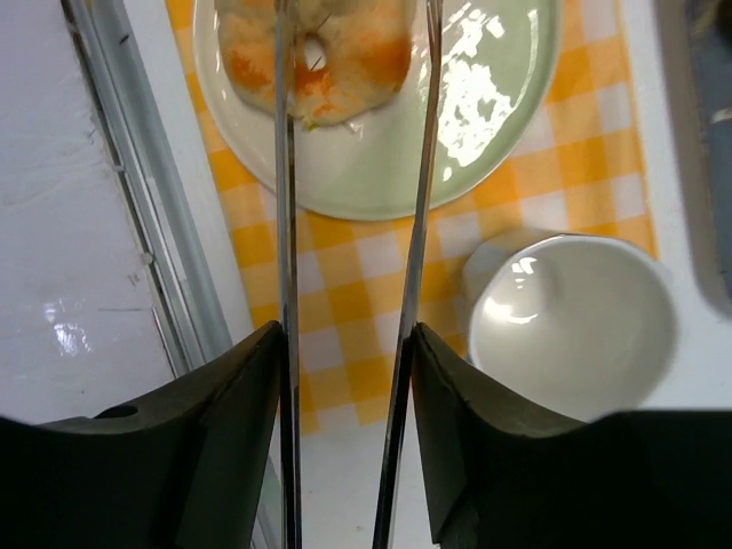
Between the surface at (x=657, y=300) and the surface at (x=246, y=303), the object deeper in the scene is the surface at (x=246, y=303).
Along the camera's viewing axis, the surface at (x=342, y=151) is 27.3 centimetres out.
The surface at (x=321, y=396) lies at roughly 29.5 centimetres from the camera.
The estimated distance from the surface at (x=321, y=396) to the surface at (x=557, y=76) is 24.1 centimetres.
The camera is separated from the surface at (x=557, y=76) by 25.4 centimetres.
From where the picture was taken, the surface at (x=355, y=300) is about 28.8 centimetres away.
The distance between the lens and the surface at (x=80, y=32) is 28.8 centimetres.
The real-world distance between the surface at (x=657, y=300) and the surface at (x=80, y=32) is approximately 36.2 centimetres.
